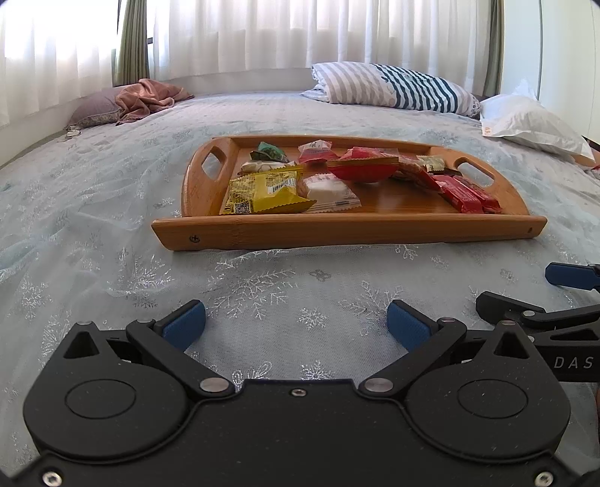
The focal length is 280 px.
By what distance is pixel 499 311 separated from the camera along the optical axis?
128 millimetres

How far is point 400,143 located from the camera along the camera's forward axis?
41.3 cm

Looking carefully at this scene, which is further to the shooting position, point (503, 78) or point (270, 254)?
point (503, 78)

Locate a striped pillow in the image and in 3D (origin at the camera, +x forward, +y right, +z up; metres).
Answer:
(394, 88), at (1.096, 0.434, 0.672)

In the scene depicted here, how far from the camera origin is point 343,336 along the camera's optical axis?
5.35 inches

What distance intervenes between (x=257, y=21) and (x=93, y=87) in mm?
971

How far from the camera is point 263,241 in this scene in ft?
0.634

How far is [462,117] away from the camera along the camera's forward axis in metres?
1.076

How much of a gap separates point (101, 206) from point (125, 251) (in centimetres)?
9.2

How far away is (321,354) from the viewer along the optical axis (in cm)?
12.7

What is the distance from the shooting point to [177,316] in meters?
0.110

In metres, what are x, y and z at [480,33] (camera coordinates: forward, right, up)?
(1.207, 1.235, 1.380)

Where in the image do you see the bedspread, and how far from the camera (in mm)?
(94,244), 185 mm

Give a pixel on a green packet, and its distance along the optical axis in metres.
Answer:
(270,150), 0.311 metres

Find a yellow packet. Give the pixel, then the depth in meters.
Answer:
(263, 191), 0.229 meters

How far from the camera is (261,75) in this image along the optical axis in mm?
1444

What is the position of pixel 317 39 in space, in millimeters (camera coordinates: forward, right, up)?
(1331, 106, 1137)

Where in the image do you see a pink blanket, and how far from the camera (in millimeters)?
(146, 99), 889 millimeters

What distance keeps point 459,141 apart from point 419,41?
1.436 m

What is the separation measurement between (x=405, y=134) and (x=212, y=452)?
22.68 inches

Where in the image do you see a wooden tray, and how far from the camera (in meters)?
(338, 229), 0.193 meters

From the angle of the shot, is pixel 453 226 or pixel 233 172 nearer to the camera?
pixel 453 226

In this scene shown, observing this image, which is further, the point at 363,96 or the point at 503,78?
the point at 503,78
